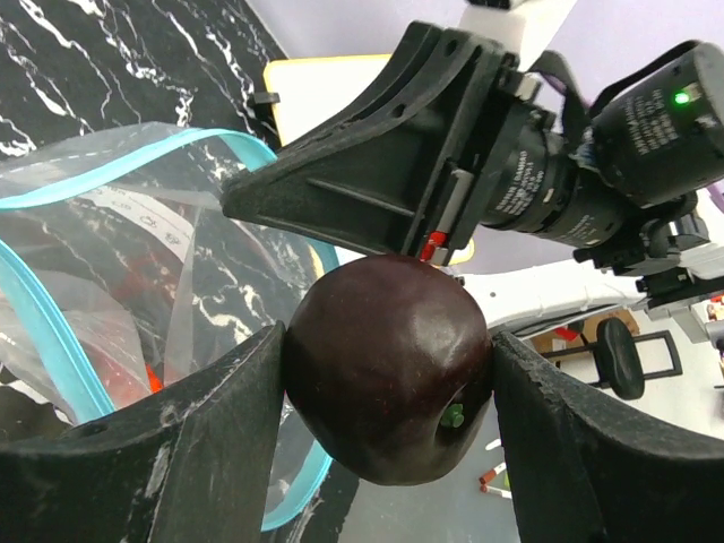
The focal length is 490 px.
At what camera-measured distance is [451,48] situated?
19.6 cm

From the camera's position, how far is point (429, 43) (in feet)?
0.690

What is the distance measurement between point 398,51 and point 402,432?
0.174 metres

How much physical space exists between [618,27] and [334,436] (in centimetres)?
63.5

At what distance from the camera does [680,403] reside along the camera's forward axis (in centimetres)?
235.1

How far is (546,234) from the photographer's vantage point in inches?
10.24

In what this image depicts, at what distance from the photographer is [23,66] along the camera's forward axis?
422 mm

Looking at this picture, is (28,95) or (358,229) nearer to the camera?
(358,229)

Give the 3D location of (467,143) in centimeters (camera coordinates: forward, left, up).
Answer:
(20.5, -4.5, 5.4)

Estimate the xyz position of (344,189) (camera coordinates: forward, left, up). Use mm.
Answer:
(207, 7, 34)

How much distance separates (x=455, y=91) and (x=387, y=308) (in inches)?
4.46

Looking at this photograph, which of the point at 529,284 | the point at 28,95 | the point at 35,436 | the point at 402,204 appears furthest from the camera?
the point at 529,284

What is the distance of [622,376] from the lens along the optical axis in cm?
176.3

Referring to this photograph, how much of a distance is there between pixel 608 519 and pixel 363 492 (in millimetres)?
537

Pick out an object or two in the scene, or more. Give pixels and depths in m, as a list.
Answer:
- pale floor (694,396): 2.367 m
- black chair (617,360): 1.783 m

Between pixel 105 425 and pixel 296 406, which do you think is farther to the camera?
pixel 296 406

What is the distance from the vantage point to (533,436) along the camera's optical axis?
0.322 feet

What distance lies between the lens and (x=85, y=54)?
468mm
